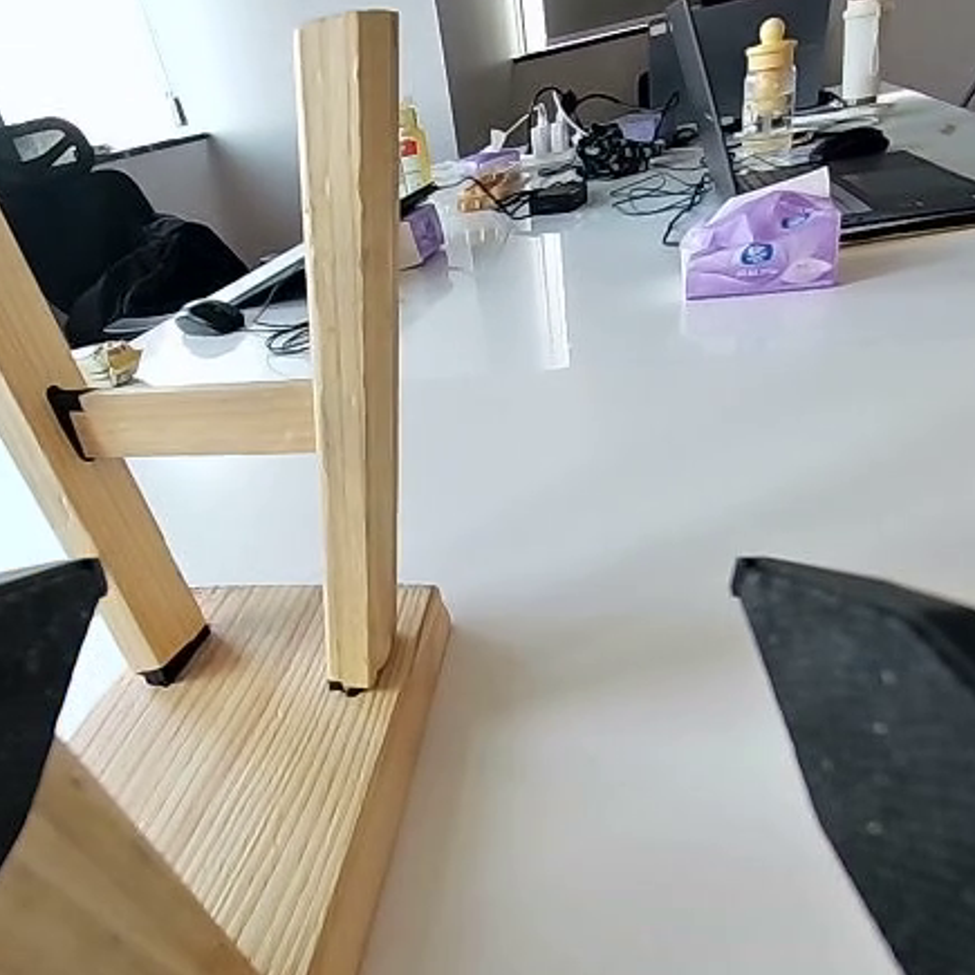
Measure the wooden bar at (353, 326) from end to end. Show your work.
True size ≈ 19.3 cm
Opposite edges: (346, 15), (363, 687)
Size in pixels = √((363 - 346)² + (687 - 15)²) = 672 px
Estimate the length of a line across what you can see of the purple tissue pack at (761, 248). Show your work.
True size ≈ 8.0 cm
Opposite edges: (756, 193), (766, 291)
Size in pixels = √((766 - 756)² + (291 - 193)²) = 99 px
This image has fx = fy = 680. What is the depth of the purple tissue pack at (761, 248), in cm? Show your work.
Distance from the camera = focal length × true size / size in pixels = 680 × 8.0 / 99 = 54.9 cm
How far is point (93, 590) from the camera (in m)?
0.092
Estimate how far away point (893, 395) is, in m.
0.412
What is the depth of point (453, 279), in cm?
87.6
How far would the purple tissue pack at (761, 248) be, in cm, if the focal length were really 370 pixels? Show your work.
Distance from the camera = focal length × true size / size in pixels = 370 × 8.0 / 99 = 29.9 cm
